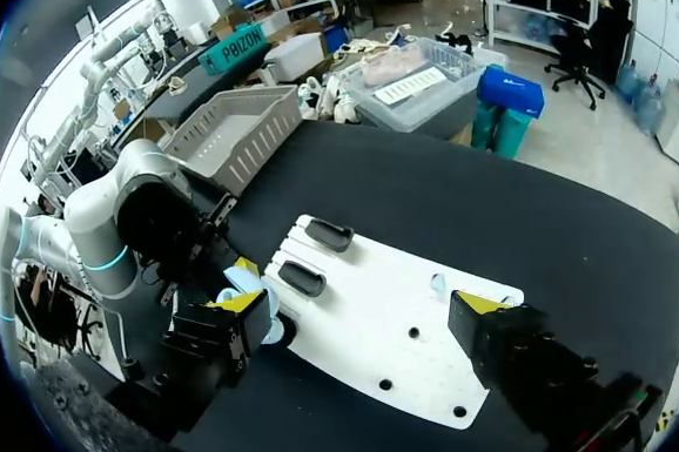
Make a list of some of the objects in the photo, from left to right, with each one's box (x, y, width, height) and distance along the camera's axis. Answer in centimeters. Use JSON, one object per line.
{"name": "gray plastic basket", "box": [164, 86, 138, 111], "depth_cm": 54.9}
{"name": "teal box", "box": [199, 23, 69, 52], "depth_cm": 106.4}
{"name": "cardboard box", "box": [211, 5, 42, 35], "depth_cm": 227.0}
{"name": "white plastic board", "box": [263, 215, 261, 215], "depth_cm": 23.1}
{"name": "white plastic bin", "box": [265, 33, 59, 49], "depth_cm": 140.2}
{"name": "clear plastic storage box", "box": [341, 38, 144, 101], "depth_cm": 64.9}
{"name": "teal trash bin", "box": [471, 100, 28, 49], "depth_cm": 113.9}
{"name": "blue box", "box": [478, 68, 67, 51], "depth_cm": 93.8}
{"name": "teal trash bin", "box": [495, 109, 37, 49], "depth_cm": 99.2}

